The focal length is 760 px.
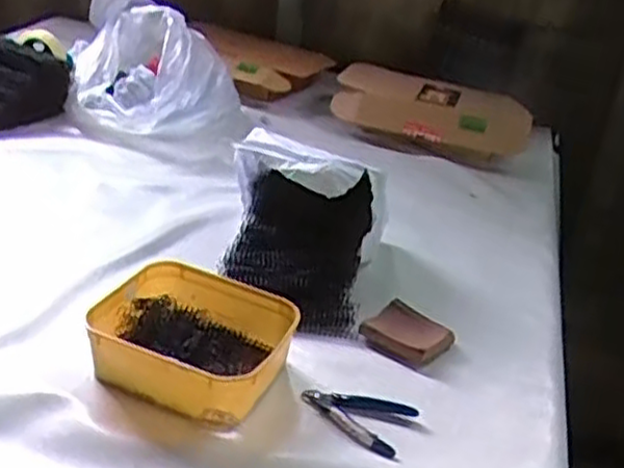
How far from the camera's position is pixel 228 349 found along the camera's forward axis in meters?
0.820

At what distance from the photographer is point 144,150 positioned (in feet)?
4.413

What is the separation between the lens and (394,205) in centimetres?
113.7

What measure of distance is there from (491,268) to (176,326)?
47.7 centimetres

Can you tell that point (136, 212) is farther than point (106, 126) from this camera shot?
No

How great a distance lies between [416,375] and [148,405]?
29.9cm

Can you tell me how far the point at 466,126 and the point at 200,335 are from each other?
89.2 cm

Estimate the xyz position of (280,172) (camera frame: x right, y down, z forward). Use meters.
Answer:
(-0.043, -0.083, 1.021)

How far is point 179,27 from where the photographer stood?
4.625ft

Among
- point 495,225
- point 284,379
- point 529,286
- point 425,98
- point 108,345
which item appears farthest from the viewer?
point 425,98

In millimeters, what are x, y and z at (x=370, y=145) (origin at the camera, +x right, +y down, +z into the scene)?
(116, -176, 1501)

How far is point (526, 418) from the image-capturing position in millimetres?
819

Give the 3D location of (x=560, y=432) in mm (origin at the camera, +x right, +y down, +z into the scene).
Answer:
(266, 212, 816)

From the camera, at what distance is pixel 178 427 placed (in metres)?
0.744

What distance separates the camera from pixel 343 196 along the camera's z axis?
1004mm

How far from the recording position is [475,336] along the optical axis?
3.089ft

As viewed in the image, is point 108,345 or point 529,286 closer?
point 108,345

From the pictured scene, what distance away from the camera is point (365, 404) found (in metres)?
0.801

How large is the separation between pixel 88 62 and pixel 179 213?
581mm

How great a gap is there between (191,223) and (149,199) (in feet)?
0.299

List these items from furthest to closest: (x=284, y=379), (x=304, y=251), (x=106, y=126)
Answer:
(x=106, y=126) > (x=304, y=251) > (x=284, y=379)

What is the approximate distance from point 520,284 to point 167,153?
25.76 inches

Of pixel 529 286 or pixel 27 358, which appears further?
pixel 529 286
